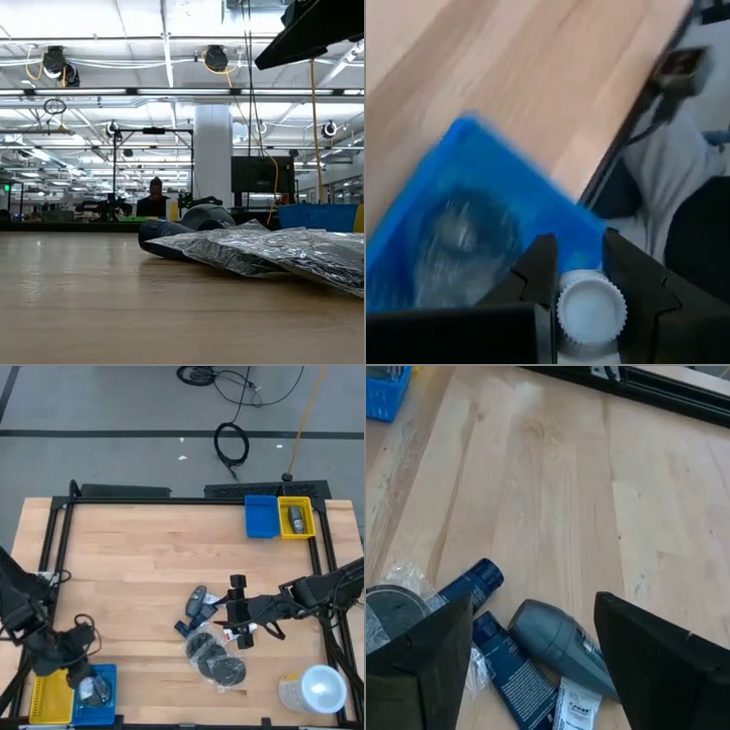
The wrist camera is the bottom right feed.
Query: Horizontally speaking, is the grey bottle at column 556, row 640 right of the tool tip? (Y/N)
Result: Y
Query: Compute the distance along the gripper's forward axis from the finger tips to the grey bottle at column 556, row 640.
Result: 10.9cm
